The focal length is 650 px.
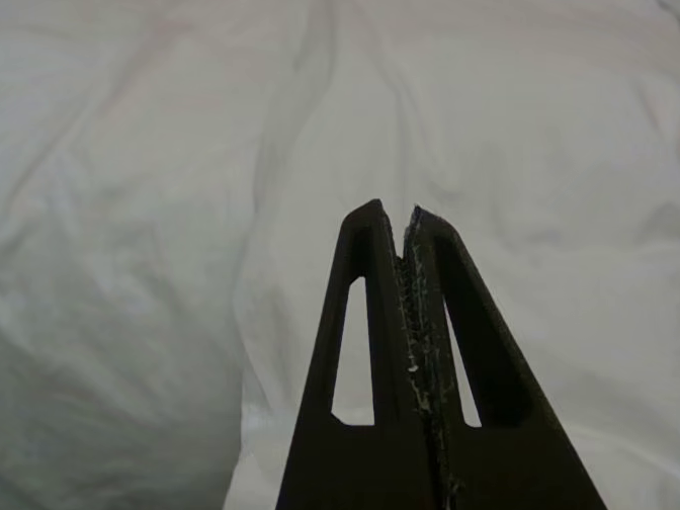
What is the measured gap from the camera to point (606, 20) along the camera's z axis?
56.9 cm

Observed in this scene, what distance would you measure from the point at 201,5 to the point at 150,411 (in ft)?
1.49

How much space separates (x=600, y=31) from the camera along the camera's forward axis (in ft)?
1.81

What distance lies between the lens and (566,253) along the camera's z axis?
0.43 m

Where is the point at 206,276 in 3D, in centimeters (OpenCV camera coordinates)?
(-9.8, 1.6, 48.3)

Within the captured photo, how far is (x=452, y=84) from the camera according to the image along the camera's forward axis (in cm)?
49.1

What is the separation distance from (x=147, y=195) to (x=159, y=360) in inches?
4.93

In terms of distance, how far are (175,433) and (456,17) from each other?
1.390ft

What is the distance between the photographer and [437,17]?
576mm

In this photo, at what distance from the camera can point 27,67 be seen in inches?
23.18

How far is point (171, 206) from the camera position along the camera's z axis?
1.611ft

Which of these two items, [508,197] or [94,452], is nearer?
[508,197]

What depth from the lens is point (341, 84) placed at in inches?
19.50

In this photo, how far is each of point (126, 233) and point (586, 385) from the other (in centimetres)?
34.0

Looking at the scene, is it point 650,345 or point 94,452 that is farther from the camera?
point 94,452

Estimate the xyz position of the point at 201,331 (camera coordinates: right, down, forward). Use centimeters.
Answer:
(-10.3, 5.6, 49.0)
